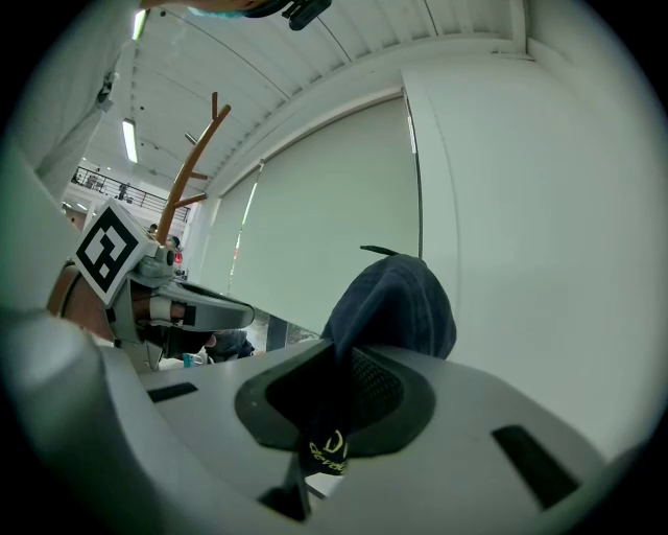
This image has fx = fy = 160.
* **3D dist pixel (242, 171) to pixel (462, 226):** 262.5 centimetres
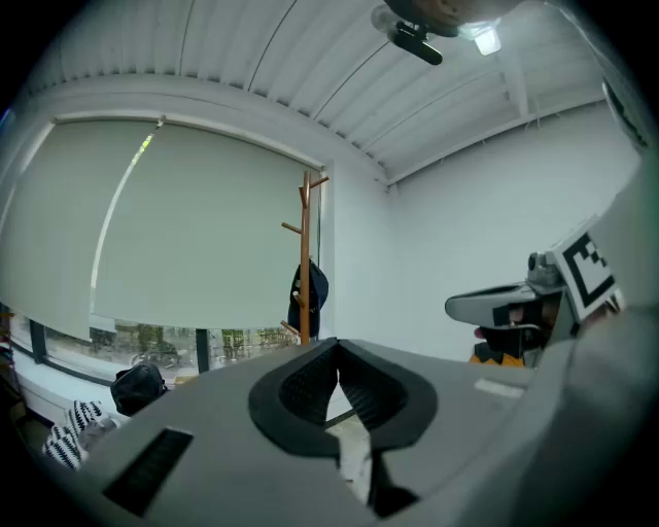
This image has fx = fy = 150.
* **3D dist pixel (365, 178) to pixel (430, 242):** 111.8 centimetres
